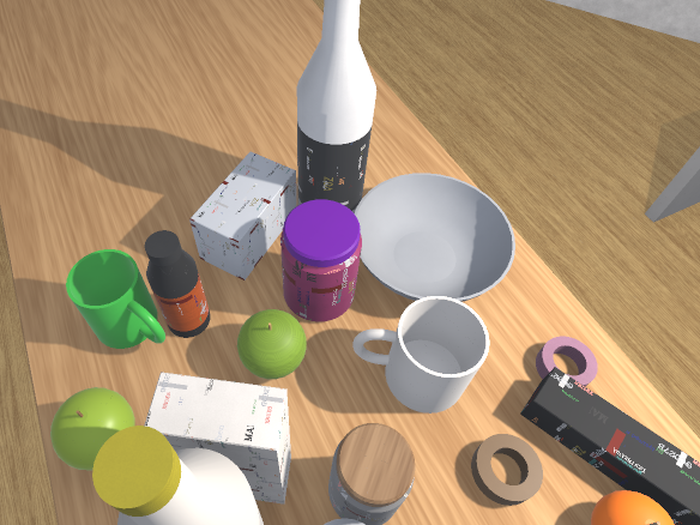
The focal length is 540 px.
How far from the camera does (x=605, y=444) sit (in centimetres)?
48.9

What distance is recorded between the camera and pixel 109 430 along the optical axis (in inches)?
17.26

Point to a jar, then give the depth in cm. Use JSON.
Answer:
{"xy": [370, 474], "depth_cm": 39.6}

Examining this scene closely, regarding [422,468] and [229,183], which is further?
[229,183]

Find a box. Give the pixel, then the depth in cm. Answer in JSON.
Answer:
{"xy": [228, 426], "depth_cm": 33.6}

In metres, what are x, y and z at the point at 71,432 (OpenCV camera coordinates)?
(-0.232, 0.141, 0.428)

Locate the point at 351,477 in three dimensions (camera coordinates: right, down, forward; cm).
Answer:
(0.0, 15.6, 39.3)

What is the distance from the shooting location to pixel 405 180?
640 millimetres

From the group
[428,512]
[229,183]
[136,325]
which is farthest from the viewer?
[229,183]

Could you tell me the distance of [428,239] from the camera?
64.5 centimetres

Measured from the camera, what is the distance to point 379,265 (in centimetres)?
60.9

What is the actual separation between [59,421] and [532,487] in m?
0.409

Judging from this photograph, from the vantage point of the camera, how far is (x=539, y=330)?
0.592 metres

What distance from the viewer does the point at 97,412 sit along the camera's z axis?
0.439m

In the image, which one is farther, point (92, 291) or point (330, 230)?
point (92, 291)

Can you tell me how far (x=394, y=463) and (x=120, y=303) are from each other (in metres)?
0.279

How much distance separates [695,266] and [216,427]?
6.208 ft

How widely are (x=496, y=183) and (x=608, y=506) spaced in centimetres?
161.1

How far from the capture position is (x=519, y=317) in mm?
599
